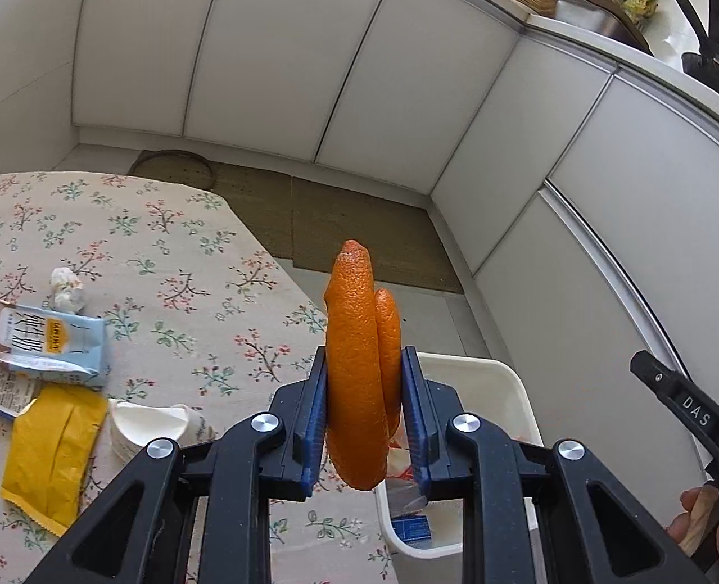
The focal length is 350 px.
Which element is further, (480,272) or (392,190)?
(392,190)

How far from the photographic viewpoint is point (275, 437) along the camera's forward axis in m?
0.076

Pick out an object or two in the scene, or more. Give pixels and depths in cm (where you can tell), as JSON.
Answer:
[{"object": "curled orange peel", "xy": [362, 366], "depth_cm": 10.2}, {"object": "flowery table", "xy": [154, 254], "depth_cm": 32.9}, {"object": "yellow packet", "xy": [50, 445]}, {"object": "blue packet", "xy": [53, 344]}, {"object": "white bin", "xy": [509, 384], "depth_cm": 41.7}]

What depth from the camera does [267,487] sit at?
0.219 feet

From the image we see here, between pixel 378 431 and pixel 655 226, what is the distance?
0.586 m

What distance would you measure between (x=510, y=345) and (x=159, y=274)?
0.677m

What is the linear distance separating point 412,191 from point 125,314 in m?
0.984

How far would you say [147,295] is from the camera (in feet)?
0.977

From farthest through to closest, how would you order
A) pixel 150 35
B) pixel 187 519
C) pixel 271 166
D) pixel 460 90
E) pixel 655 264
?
1. pixel 271 166
2. pixel 460 90
3. pixel 150 35
4. pixel 655 264
5. pixel 187 519

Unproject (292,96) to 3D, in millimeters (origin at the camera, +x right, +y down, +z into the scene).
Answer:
(-181, -510, 797)

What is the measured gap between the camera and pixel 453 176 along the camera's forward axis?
99.0 centimetres

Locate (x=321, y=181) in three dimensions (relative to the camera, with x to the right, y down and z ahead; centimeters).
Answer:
(-11.9, -34.1, 103.1)

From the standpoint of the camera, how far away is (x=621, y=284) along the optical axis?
466mm

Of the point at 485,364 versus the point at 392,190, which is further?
the point at 392,190

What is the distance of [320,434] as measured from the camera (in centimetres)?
8.5

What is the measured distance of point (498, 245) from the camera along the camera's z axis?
779 millimetres

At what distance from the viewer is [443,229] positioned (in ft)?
3.559

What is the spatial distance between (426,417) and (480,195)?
2.904 feet
